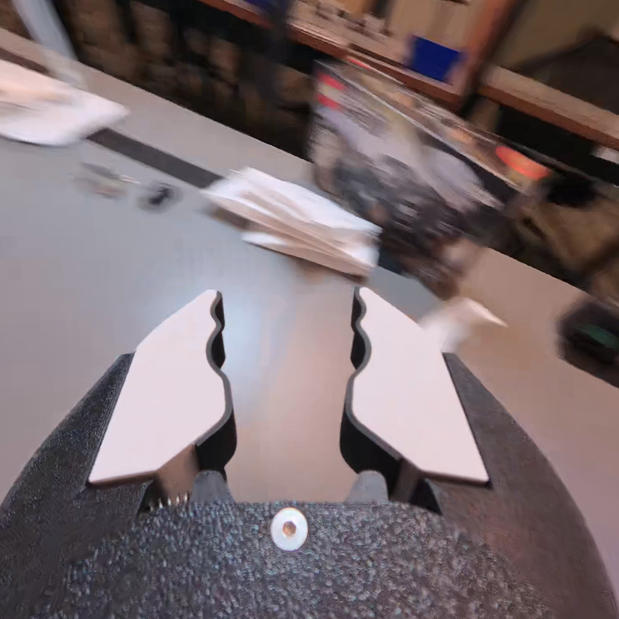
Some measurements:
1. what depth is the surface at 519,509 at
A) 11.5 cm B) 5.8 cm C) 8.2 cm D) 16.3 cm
B)
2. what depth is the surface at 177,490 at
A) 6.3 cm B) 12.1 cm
A)
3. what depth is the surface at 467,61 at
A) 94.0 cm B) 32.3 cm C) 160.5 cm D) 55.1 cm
C)
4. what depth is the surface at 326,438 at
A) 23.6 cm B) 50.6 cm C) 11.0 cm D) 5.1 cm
A)
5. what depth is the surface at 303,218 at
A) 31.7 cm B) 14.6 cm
A)
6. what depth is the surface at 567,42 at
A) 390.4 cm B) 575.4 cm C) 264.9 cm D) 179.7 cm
A)
